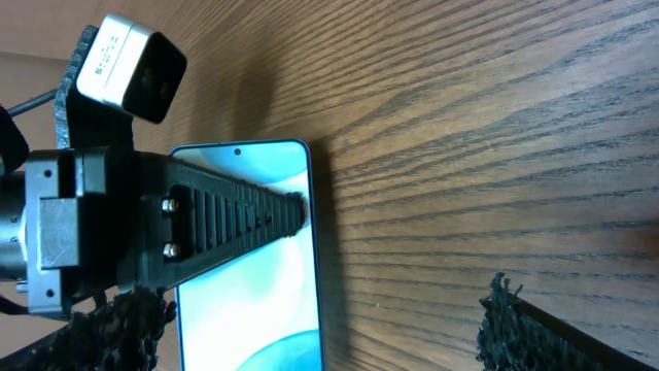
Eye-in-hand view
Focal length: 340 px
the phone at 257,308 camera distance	7.0 inches
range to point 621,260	4.2 inches
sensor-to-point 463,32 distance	5.2 inches
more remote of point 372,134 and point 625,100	Point 372,134
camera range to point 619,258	4.2 inches
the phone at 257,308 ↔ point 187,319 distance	1.5 inches
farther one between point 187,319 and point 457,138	Point 187,319
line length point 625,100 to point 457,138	2.1 inches
